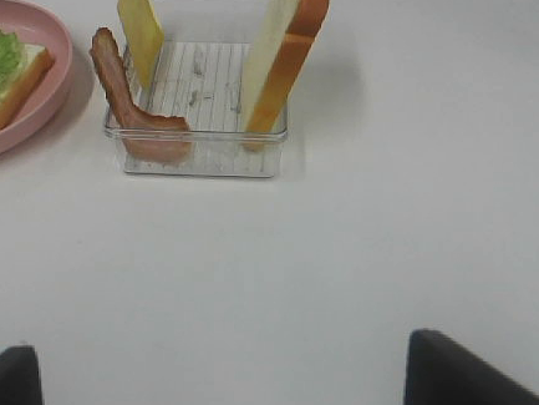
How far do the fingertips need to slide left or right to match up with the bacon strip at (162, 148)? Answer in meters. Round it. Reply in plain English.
Measured sideways from the fingers, the position of the bacon strip at (162, 148) is 0.03 meters to the left.
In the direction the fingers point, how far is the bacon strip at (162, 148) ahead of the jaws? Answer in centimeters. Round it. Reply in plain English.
The bacon strip at (162, 148) lies ahead of the gripper tips, along the gripper axis, by 34 centimeters.
